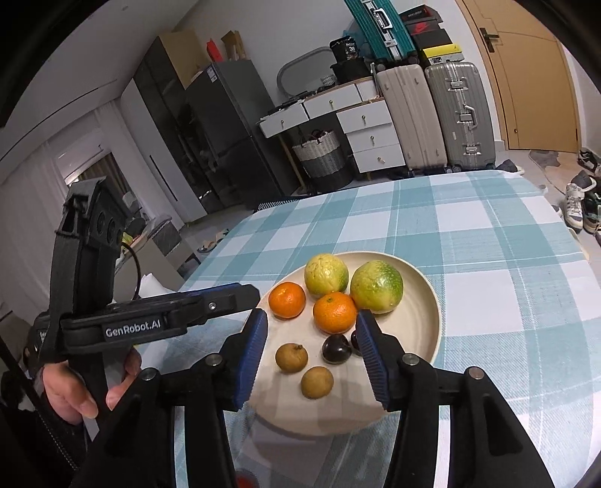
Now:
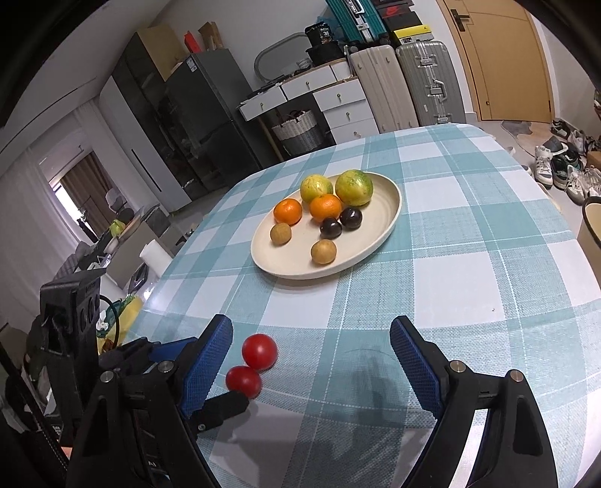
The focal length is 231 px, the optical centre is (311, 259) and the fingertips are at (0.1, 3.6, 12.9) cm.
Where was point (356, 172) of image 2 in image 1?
[382, 269]
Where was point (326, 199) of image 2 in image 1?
[337, 304]
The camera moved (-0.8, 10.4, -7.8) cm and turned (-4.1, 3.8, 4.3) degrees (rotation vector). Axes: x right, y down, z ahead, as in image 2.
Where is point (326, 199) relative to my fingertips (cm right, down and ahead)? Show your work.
Match in image 1: (337, 304)
Lens distortion: small
Without the rotation = (337, 304) rotated by (4.1, -3.8, -4.3) degrees = (324, 285)
Shift in y = 285 - 199 = 86 px
Pixels from centre = 285 - 259 = 26 px
Depth = (focal length * move down - pixels from centre * move ahead) / shift = (231 * 10.4 - 26 * (-7.8)) / 86 = (2402.4 - (-202.8)) / 86 = 2605.2 / 86 = 30.3 cm
Right of the camera ~ 2.1 cm
Down from the camera ~ -8.1 cm
Offset = (right, down, depth) - fingertips = (2.1, -8.1, 30.3) - (0.1, 3.6, 12.9) = (2.0, -11.7, 17.4) cm
Would closing now pinch that exact spot? no
